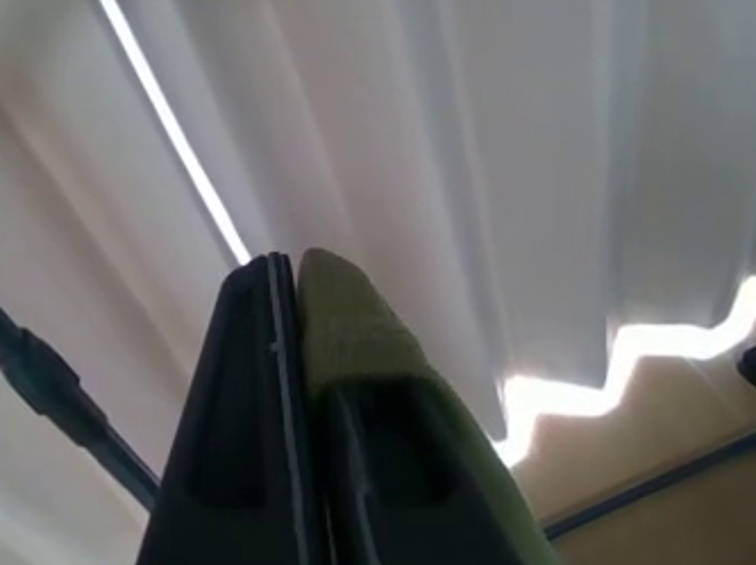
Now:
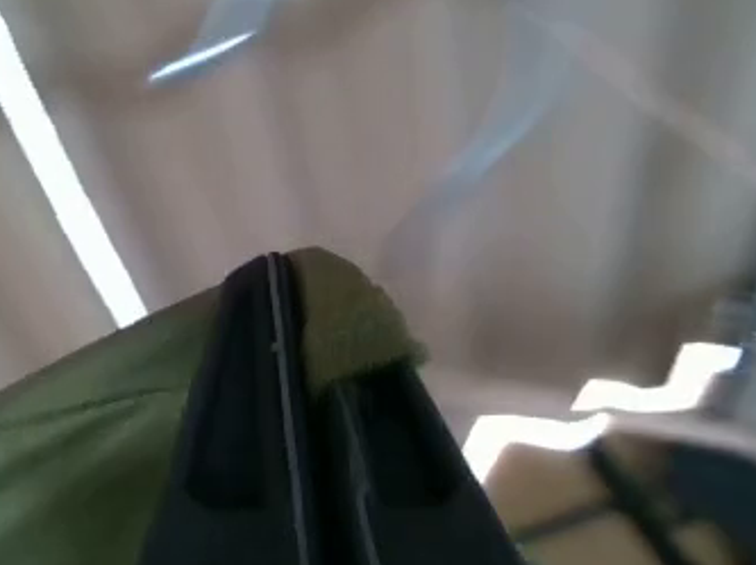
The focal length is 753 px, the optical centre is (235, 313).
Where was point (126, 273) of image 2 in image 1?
[231, 197]
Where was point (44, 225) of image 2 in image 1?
[136, 144]
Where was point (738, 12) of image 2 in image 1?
out of view
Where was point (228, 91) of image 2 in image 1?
out of view
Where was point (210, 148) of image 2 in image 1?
[328, 27]
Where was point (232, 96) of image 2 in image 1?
out of view
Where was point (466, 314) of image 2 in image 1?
[614, 214]
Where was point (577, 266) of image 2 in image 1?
[747, 144]
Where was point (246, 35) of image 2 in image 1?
out of view
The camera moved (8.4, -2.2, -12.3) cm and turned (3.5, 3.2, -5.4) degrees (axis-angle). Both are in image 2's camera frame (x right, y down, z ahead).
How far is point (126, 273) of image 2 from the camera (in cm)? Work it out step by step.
Match in image 1: (231, 197)
Lens distortion: small
With the camera's turn undone = (231, 197) rotated by (-3.5, -3.2, 5.4) degrees = (198, 242)
Parallax in x = 198 − 126 = 72 px
Pixels from centre = 198 − 235 = -37 px
Depth = (focal length × move right − pixels from centre × move ahead) ÷ parallax = (753 × 8.4 − (-37) × (-12.3)) ÷ 72 = (6325.2 − 455.1) ÷ 72 = 5870.1 ÷ 72 = 81.5 cm
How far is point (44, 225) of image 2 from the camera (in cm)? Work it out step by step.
Match in image 1: (136, 144)
Lens distortion: small
With the camera's turn undone = (136, 144) rotated by (-3.5, -3.2, 5.4) degrees = (109, 180)
Parallax in x = 109 − 44 = 65 px
Pixels from centre = 109 − 235 = -126 px
Depth = (focal length × move right − pixels from centre × move ahead) ÷ parallax = (753 × 8.4 − (-126) × (-12.3)) ÷ 65 = (6325.2 − 1549.8) ÷ 65 = 4775.4 ÷ 65 = 73.5 cm
